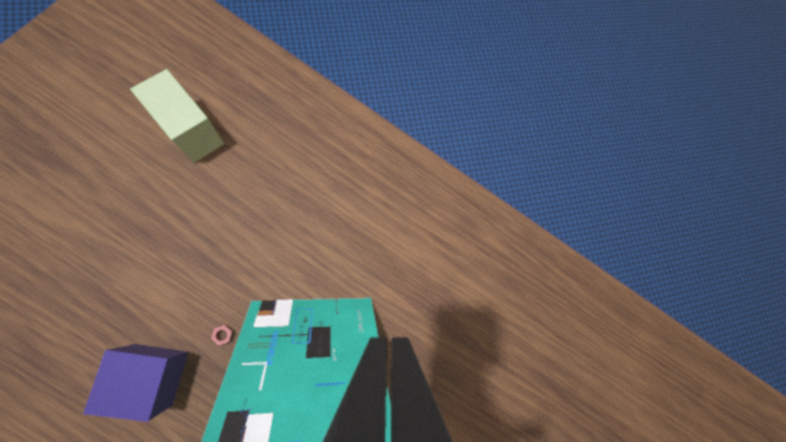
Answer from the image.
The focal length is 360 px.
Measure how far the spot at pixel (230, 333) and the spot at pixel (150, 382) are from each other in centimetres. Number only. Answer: 6
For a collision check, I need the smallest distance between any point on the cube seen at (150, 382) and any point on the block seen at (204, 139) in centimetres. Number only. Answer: 15
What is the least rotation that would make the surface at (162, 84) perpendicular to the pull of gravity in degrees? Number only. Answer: 0
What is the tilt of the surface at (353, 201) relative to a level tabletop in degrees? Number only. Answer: 0
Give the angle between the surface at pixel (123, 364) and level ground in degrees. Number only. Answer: 0
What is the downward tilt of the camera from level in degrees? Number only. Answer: 74
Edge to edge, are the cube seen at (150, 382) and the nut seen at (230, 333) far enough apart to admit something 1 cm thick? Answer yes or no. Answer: yes
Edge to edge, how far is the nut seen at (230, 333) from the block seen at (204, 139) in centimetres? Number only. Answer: 14
